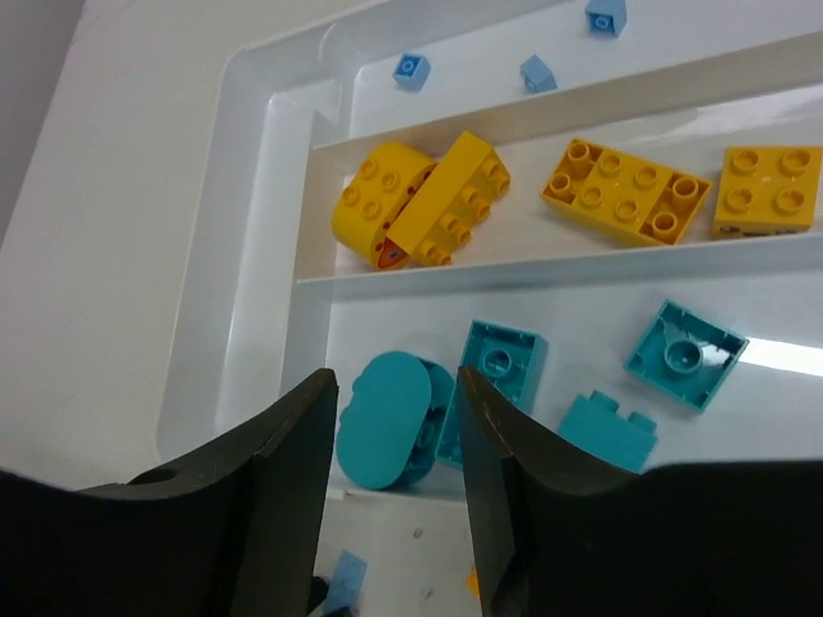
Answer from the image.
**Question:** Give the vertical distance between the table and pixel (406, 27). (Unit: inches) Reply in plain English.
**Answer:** It's 0.8 inches up.

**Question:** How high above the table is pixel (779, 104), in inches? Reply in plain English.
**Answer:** It's 0.0 inches up.

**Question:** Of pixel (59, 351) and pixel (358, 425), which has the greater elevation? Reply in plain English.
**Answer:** Pixel (358, 425) is higher.

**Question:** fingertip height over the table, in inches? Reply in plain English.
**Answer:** I'd estimate 4.2 inches.

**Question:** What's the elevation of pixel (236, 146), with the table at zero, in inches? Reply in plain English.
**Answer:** Its height is 0.9 inches.

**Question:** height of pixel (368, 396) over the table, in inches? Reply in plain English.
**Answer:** Its height is 1.4 inches.

